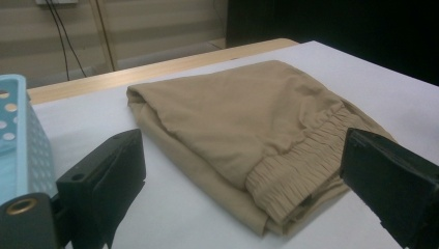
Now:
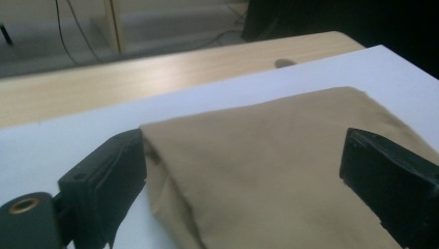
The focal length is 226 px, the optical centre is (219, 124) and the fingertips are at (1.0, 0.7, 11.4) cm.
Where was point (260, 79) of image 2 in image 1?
[215, 66]
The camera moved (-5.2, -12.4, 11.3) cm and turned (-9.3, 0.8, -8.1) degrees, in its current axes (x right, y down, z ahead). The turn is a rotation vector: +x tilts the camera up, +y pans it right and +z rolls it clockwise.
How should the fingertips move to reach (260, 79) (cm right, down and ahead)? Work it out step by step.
Match in image 1: (215, 66)
Lens distortion: small
With the camera's turn undone = (215, 66) rotated by (9.3, -0.8, 8.1) degrees = (223, 25)
Parallax in y = 25 - 79 = -54 px
Pixels from centre = 25 - 124 = -99 px
Depth = (focal length * move down - pixels from centre * move ahead) / parallax = (226 * (-12.4) - (-99) * 11.3) / (-54) = (-2802.4 - (-1118.7)) / (-54) = -1683.7 / (-54) = 31.2 cm
Right of the camera = (x - centre x) * depth / focal length = (260 - 219) * 31.2 / 226 = 5.7 cm
Down from the camera = (y - centre y) * depth / focal length = (79 - 124) * 31.2 / 226 = -6.2 cm
Offset = (right, down, depth) - fingertips = (5.7, -6.2, 31.2) - (1.0, 0.7, 11.4) = (4.7, -6.9, 19.8) cm
Is that point where the fingertips would close? no
